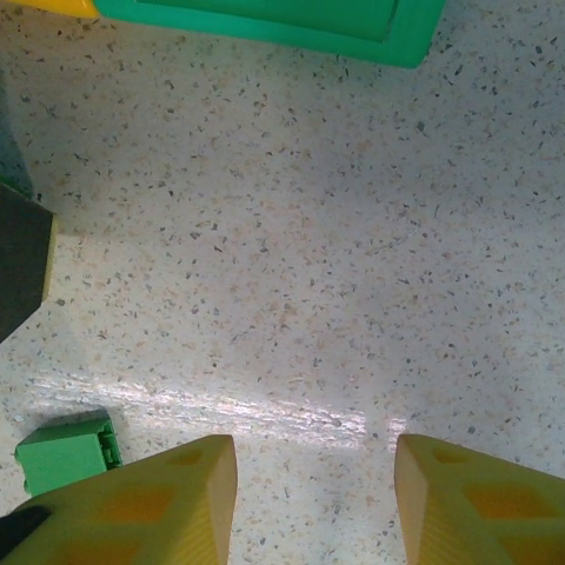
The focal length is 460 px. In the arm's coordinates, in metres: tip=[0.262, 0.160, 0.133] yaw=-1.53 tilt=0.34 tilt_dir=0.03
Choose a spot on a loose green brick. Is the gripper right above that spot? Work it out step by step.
Loose green brick: pixel (65, 453)
Spot straight below the gripper: (312, 330)
Gap right in the picture ≈ -0.113 m
Gap up in the picture ≈ -0.053 m
Picture right, in the arm's axes = (cos(yaw), sin(yaw)) = (cos(-1.53), sin(-1.53)) = (0.041, -0.999)
Picture up, in the arm's axes = (-sin(yaw), cos(yaw)) = (0.999, 0.041)
Move = gap right × picture right + gap up × picture up = -0.113 × (0.041, -0.999) + (-0.053) × (0.999, 0.041) = (-0.058, 0.111) m
Target = tip + move = (0.262, 0.160) + (-0.058, 0.111) = (0.204, 0.271) m
Distance to move = √((-0.058)² + 0.111²) = 0.125 m
Lined up (within 0.02 m)? 0.125 ≥ 0.02, so no
